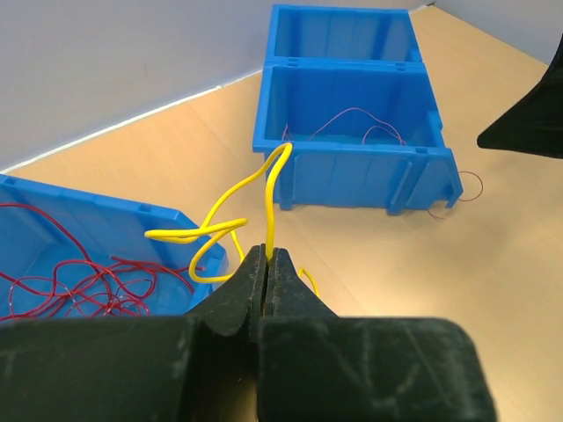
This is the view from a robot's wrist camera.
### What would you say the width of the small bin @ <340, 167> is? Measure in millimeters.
around 175 mm

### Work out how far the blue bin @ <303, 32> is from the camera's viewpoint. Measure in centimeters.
around 53.4 cm

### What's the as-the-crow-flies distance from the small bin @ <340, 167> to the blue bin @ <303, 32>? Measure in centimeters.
around 28.7 cm

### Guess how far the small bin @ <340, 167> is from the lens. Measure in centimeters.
around 37.1 cm

